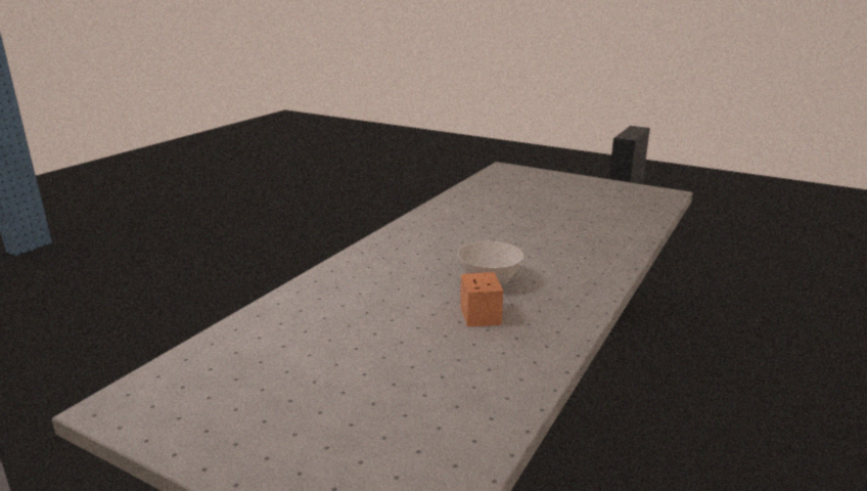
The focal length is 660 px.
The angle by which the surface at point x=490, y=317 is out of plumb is 0°.
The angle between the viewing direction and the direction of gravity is 67°.
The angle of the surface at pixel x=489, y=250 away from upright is 23°.
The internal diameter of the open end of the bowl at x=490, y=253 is 124 mm.
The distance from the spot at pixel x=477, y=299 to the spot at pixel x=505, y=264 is 216 mm.
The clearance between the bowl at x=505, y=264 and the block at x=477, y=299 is 31 mm.
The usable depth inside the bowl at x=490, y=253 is 54 mm.
